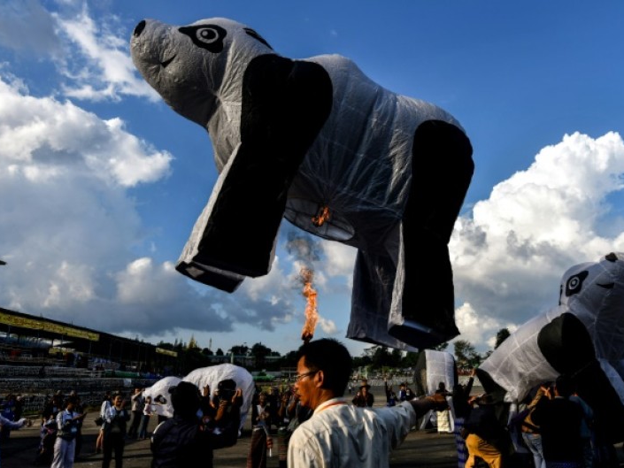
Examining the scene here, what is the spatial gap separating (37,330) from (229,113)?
123 ft

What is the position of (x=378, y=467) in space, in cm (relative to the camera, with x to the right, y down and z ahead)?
(27, 96, 213)

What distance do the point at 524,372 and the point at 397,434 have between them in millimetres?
8718

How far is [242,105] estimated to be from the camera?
692cm

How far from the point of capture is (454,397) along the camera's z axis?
3.41m

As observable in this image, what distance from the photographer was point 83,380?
28.4m

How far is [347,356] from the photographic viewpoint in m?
2.36

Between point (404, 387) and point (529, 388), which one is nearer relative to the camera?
point (529, 388)

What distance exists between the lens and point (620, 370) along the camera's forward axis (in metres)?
9.30

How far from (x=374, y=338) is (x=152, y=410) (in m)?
9.74

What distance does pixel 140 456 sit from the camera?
484 inches

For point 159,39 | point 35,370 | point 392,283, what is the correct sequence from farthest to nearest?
point 35,370 → point 392,283 → point 159,39

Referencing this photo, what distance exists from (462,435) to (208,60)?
5.77 meters

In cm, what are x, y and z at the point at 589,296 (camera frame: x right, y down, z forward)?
(516, 117, 969)

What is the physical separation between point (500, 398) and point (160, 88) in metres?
8.48

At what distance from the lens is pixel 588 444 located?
511cm

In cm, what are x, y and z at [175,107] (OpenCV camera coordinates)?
(-196, -182, 749)

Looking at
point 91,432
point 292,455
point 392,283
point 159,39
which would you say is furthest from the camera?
point 91,432

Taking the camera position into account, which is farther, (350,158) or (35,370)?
(35,370)

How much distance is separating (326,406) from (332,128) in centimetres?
544

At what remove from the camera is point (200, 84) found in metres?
7.21

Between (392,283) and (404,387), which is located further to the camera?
(404,387)

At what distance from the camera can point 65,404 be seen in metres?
9.78
